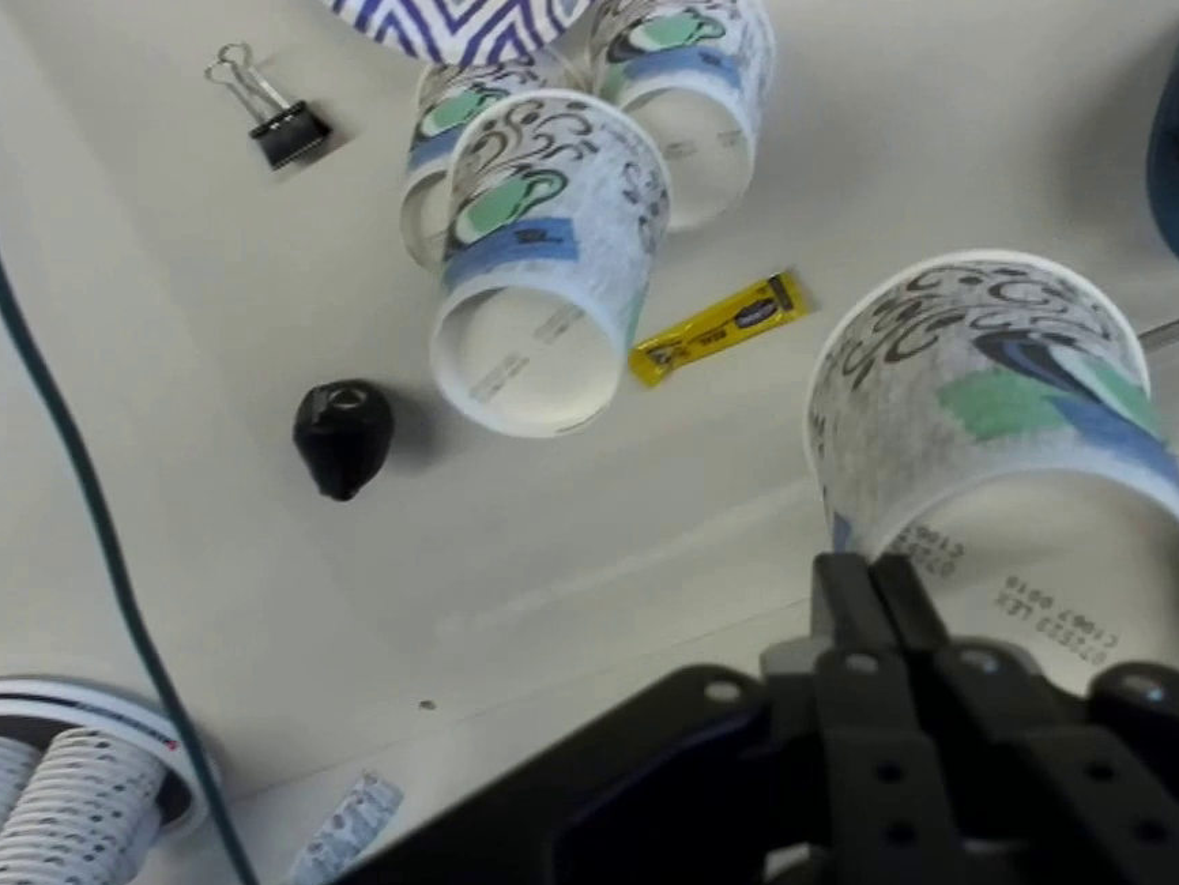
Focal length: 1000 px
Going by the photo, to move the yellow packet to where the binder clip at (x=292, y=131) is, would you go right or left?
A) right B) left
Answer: B
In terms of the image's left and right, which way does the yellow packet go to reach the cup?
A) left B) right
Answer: A
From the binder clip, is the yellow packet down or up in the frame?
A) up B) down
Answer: B
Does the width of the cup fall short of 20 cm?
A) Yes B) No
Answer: A
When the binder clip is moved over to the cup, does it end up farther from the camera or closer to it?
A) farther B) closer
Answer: B
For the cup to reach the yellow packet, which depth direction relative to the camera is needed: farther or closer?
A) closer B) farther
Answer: B
